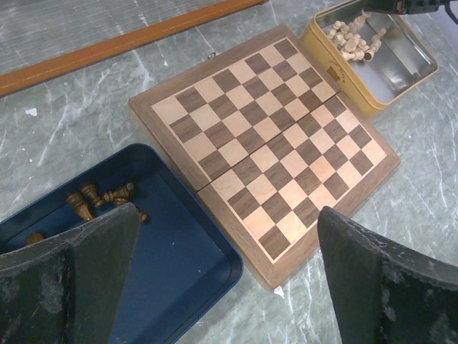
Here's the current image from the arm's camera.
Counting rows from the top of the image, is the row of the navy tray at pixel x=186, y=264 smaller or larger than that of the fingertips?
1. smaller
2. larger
2
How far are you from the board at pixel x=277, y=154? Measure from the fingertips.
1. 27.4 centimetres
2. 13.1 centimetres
1
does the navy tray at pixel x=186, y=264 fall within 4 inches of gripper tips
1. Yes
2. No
2
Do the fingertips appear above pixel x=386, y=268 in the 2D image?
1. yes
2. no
1
